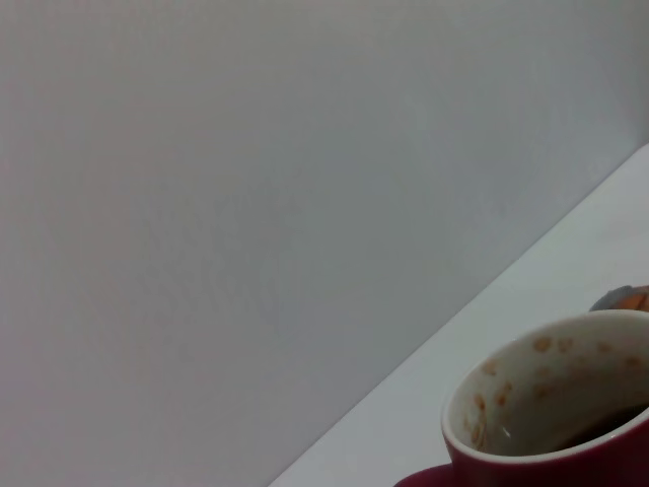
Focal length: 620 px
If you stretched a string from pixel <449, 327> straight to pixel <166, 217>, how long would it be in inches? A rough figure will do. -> 11
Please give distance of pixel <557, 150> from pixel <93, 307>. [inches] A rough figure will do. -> 18
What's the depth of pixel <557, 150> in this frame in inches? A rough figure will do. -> 25
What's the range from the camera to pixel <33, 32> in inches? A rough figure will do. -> 15
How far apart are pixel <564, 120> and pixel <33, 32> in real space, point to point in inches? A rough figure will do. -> 19
